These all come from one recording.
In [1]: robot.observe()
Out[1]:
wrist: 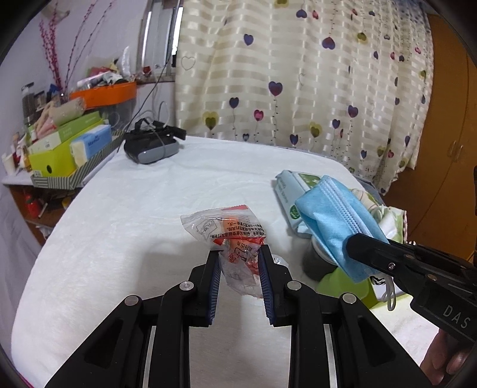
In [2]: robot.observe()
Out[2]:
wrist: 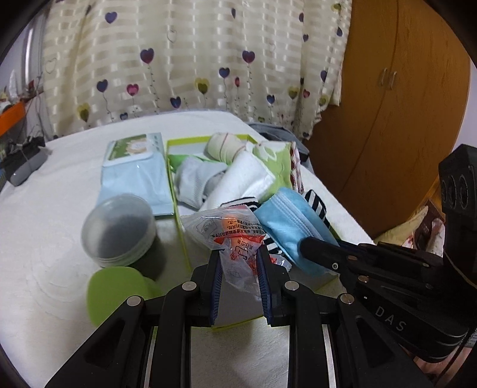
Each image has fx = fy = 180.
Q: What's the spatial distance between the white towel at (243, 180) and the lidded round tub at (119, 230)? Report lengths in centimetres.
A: 12.1 cm or so.
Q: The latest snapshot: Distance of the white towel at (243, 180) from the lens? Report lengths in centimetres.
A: Somewhere near 17.3 cm.
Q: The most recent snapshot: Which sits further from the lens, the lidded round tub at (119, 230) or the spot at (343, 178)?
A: The spot at (343, 178) is farther.
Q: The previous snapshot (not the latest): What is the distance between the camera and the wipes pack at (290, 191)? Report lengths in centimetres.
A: 31.4 cm from the camera.
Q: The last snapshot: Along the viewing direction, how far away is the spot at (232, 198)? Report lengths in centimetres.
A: Its depth is about 16.8 cm.
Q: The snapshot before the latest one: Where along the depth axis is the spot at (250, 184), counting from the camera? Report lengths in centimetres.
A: 38.9 cm, roughly.
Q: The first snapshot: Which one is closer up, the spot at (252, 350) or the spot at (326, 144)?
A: That would be the spot at (252, 350).
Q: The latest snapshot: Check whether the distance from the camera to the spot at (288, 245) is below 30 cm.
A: yep
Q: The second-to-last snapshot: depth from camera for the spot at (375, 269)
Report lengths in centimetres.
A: The depth is 9.5 cm.
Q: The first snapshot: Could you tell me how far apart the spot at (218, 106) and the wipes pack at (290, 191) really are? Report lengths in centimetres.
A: ~48.8 cm
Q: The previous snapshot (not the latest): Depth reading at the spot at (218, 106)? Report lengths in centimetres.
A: I'd estimate 61.9 cm.
